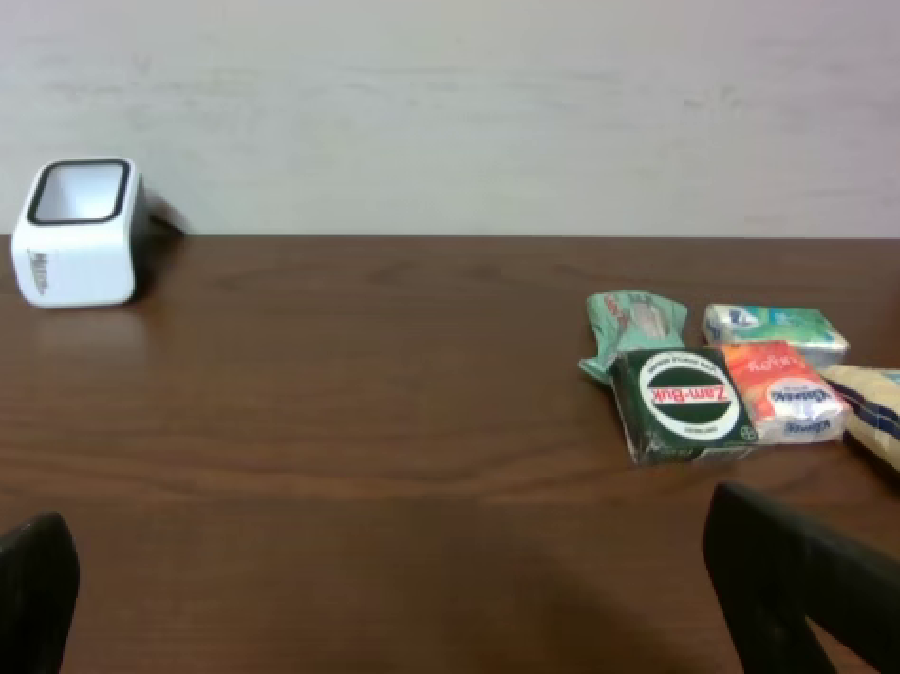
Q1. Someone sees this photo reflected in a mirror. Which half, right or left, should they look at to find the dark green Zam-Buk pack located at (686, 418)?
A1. left

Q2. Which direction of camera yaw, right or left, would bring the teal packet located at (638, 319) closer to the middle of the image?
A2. right

